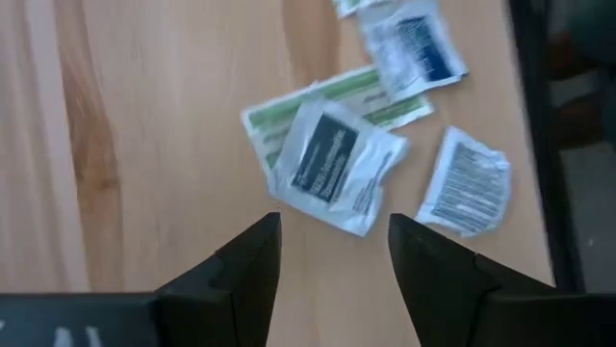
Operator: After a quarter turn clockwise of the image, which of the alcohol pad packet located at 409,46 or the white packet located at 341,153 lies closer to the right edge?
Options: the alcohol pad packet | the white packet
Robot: the alcohol pad packet
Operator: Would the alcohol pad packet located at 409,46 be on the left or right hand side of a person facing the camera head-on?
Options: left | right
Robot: left
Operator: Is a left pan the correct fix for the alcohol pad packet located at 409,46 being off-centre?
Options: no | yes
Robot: no
